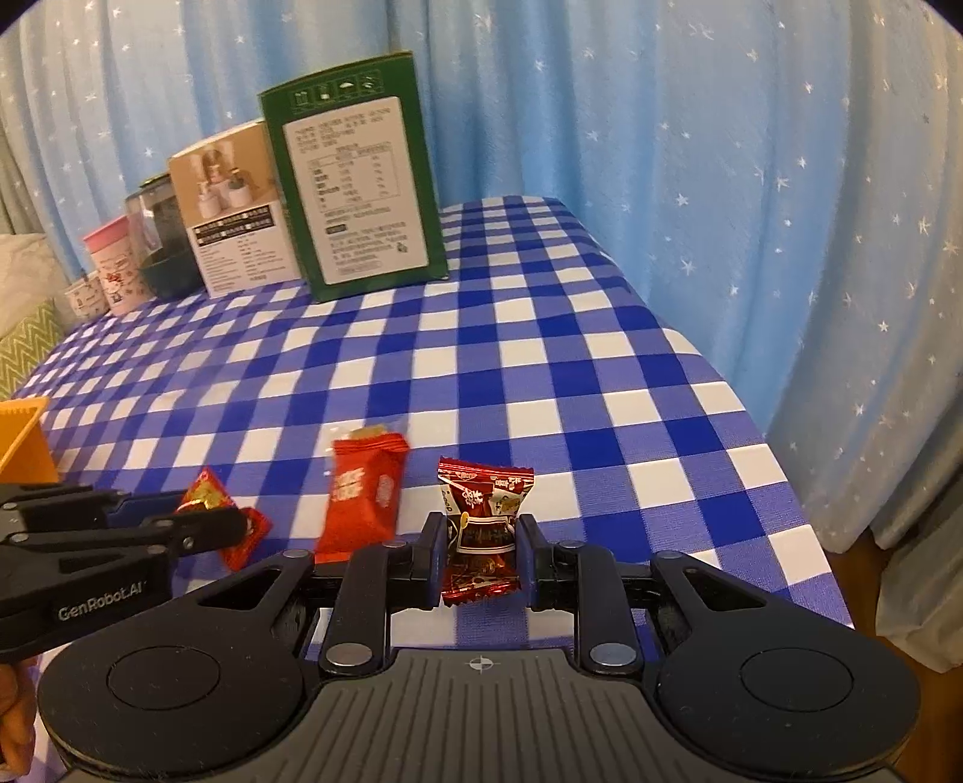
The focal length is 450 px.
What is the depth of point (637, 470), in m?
0.212
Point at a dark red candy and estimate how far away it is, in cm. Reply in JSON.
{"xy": [485, 524], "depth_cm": 13.8}
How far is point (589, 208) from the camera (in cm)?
62.5
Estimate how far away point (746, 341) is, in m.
0.718
